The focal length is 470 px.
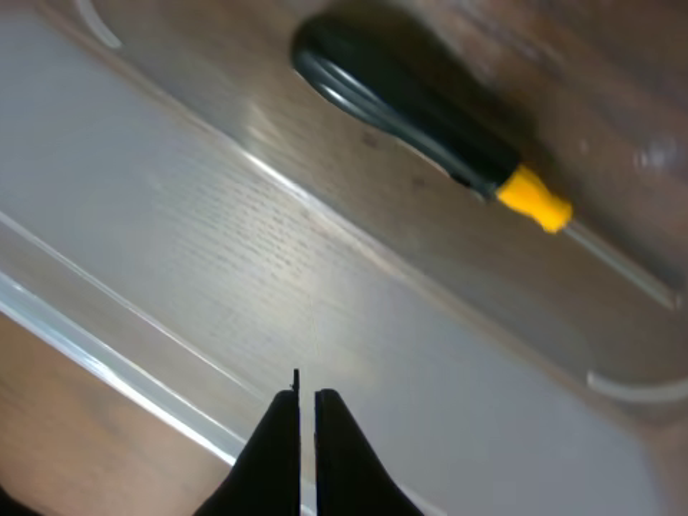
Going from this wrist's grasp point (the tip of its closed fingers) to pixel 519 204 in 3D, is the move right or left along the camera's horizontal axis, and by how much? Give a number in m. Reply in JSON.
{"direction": "right", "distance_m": 0.064}

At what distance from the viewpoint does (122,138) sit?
180mm

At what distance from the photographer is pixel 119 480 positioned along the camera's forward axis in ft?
0.952

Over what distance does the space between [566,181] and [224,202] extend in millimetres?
124

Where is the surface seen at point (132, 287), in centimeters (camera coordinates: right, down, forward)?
(-10.1, 1.4, 21.4)

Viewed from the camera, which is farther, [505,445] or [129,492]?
[129,492]

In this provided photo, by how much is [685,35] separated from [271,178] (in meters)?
0.132

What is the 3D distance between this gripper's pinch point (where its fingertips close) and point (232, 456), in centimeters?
18.4

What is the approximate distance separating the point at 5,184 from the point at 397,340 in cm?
19.3

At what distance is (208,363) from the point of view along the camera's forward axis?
22.6 centimetres

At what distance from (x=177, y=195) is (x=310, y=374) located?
0.100 m

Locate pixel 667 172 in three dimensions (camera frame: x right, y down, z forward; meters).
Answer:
(0.099, -0.026, 0.151)

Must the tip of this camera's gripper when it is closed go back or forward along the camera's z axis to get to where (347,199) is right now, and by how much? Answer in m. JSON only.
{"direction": "forward", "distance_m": 0.079}

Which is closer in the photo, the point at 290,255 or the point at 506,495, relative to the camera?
the point at 290,255

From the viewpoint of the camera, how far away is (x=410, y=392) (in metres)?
0.208

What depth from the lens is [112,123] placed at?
0.178 m

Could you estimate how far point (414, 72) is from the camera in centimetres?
15.0

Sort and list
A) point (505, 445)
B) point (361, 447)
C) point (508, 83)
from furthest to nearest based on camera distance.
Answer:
point (505, 445), point (508, 83), point (361, 447)

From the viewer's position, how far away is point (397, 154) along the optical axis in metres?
0.163

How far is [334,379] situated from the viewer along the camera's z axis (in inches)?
8.41

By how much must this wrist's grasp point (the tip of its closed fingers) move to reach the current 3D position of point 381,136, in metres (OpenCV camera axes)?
(0.021, -0.076, 0.067)

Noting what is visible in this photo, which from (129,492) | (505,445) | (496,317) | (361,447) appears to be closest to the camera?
(361,447)

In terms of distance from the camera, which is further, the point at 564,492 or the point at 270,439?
the point at 564,492

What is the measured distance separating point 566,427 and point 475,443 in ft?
0.127

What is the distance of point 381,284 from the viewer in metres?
0.187

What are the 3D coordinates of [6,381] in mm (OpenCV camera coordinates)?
(-208, 77, 269)

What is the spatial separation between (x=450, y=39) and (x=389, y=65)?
0.020 metres
